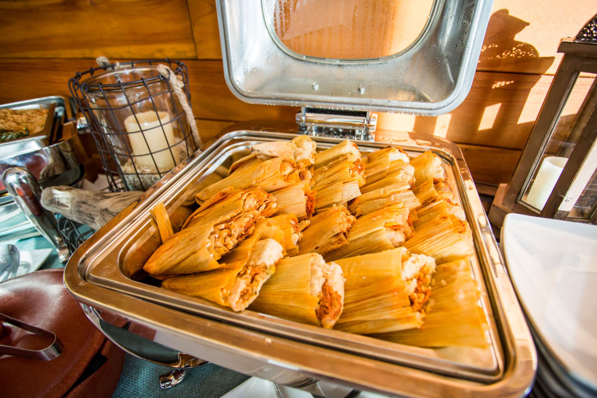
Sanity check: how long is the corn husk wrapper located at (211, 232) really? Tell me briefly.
Maybe 6.1 inches.
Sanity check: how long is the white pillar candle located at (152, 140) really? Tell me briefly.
Maybe 4.2 inches.
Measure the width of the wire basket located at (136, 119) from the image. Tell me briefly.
Around 8.1 inches across.
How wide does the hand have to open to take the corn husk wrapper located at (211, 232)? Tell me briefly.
Around 2.2 inches across.
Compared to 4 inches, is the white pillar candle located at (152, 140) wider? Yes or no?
No
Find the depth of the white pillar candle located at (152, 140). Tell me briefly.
22.2 inches, roughly.
